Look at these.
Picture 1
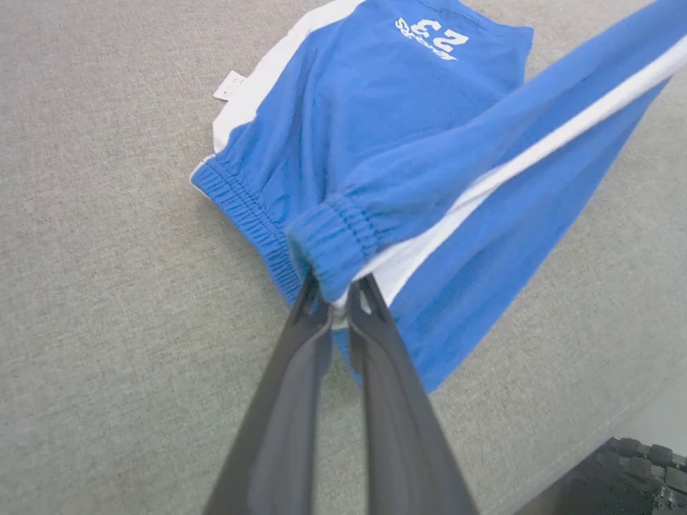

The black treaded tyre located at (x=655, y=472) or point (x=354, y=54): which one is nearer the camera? Point (x=354, y=54)
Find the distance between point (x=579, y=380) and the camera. About 0.218 m
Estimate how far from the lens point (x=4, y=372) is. About 0.147 m
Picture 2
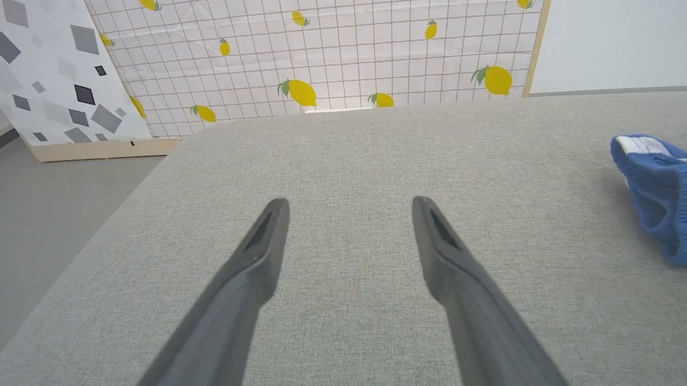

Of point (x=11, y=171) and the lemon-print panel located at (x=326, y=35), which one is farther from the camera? Point (x=11, y=171)
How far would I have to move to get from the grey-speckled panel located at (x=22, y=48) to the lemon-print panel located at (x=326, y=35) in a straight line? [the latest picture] About 0.951 m
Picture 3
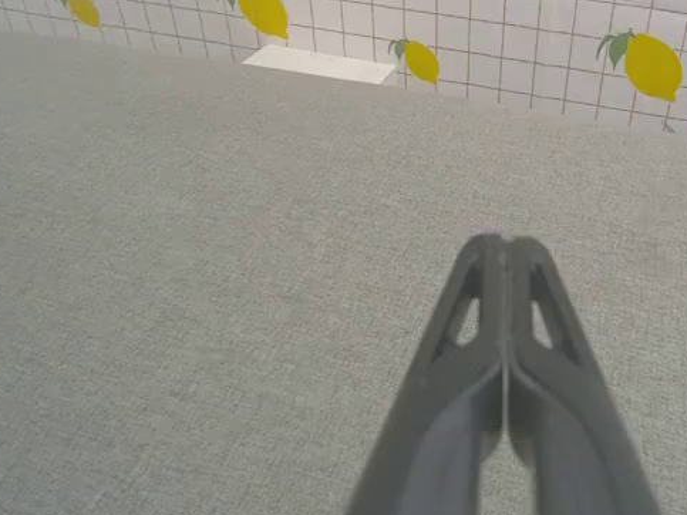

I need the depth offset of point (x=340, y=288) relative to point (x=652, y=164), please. About -0.072 m
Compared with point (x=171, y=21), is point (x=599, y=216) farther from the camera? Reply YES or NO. NO
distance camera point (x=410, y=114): About 0.473 m
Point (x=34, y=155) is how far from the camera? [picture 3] About 0.439 m
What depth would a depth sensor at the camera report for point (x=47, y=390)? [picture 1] About 0.149 m
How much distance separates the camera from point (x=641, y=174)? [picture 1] About 0.275 m
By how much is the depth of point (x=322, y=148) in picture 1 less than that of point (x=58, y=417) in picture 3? 0.089 m
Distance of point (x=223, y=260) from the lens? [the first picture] About 0.183 m
